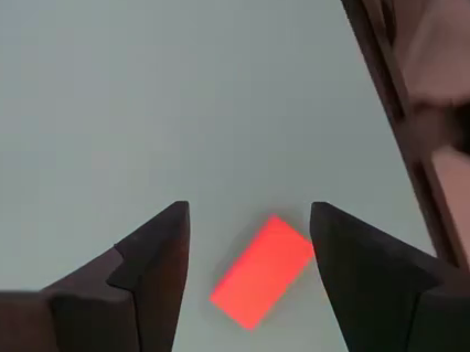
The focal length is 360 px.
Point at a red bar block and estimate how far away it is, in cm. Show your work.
Pixel: (267, 267)
Edge pixels: (229, 314), (295, 232)
Apparent size = √((295 − 229)² + (314 − 232)²) = 105 px
True size ≈ 6.8 cm
Depth = focal length × true size / apparent size = 360 × 6.8 / 105 = 23.3 cm
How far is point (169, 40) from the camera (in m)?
0.24
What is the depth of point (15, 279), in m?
0.24
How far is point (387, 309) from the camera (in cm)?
6.6
